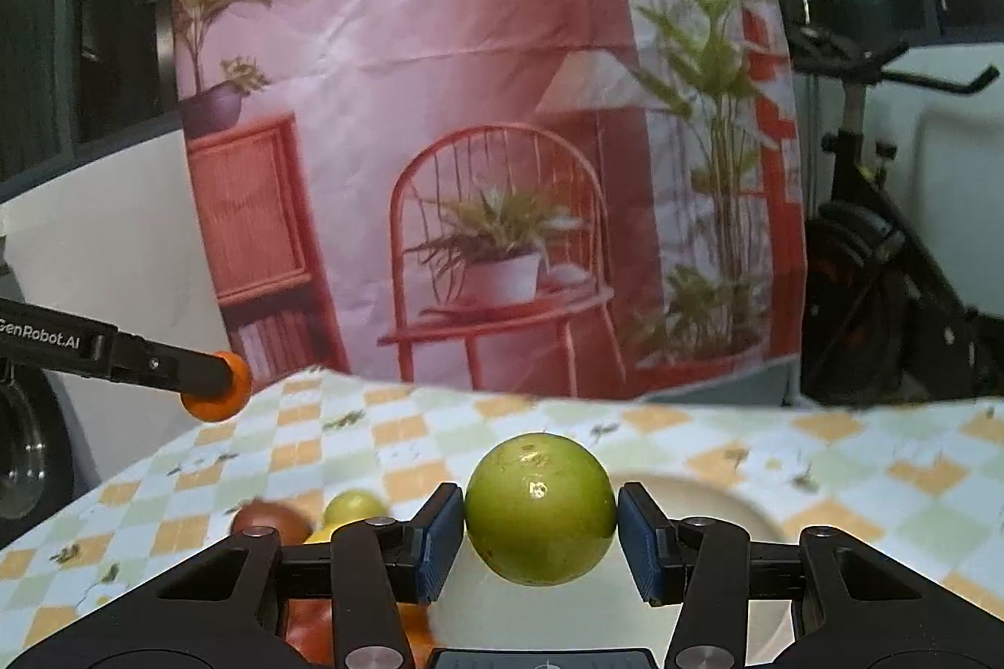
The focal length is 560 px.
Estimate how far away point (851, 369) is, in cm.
125.1
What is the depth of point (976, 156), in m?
0.975
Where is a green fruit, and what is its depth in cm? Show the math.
Position in the image: (540, 509)
Edges: (540, 433), (540, 586)
Size in pixels = 586 - 433 = 153 px
Physical size: about 3.9 cm
Depth = focal length * physical size / size in pixels = 560 * 3.9 / 153 = 14.3 cm
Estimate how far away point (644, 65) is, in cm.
98.6
